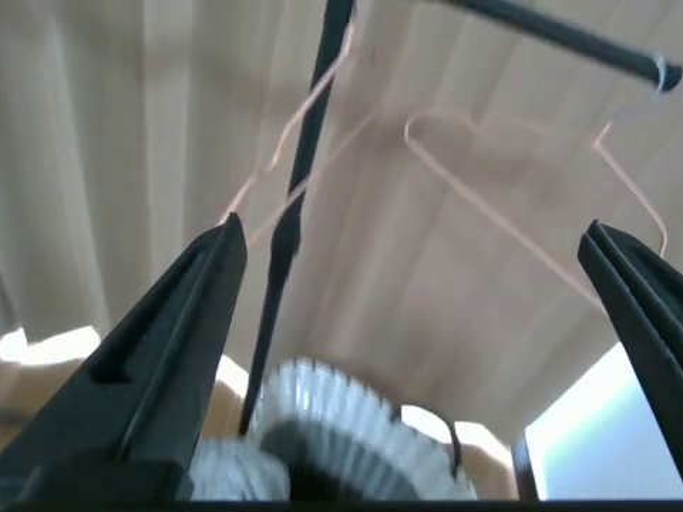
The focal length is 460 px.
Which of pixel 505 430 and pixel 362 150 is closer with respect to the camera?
pixel 362 150

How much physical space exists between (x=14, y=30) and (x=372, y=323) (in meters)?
0.845

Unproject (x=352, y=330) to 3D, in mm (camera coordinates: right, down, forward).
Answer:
(29, 183, 1139)

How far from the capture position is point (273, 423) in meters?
0.881

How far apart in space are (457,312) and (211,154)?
0.650 m

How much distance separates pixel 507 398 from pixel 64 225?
115.5 cm

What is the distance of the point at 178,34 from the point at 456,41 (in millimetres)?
408

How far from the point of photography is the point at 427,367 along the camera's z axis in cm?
122.0

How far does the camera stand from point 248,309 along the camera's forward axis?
1093 millimetres

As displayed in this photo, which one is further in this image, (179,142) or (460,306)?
(460,306)

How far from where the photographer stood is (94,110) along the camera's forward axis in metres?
0.756

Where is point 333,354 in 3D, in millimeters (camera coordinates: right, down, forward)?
(-18, 256, 1206)

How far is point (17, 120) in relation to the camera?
779 millimetres

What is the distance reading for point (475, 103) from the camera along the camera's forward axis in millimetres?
749

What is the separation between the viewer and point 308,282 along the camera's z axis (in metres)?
1.021

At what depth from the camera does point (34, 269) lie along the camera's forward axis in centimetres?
100.1

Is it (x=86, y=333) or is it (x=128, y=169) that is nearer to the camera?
(x=128, y=169)

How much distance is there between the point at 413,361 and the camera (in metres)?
1.209

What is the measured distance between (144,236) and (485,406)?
39.36 inches

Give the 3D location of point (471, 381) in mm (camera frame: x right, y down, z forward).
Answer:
(361, 348, 1250)

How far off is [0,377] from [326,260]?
2.543 ft
